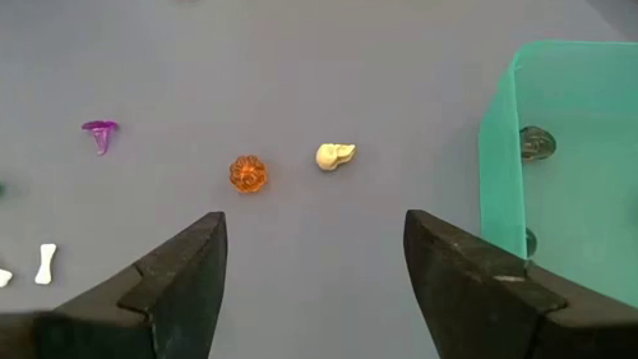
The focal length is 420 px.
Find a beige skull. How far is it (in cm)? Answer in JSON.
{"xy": [333, 155], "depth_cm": 25.3}
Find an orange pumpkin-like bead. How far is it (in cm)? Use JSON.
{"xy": [248, 169], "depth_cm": 25.9}
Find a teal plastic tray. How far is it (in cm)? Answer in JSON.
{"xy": [597, 91], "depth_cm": 22.9}
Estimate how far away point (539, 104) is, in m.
0.248
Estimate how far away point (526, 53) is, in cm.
20.6
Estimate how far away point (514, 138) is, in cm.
19.2
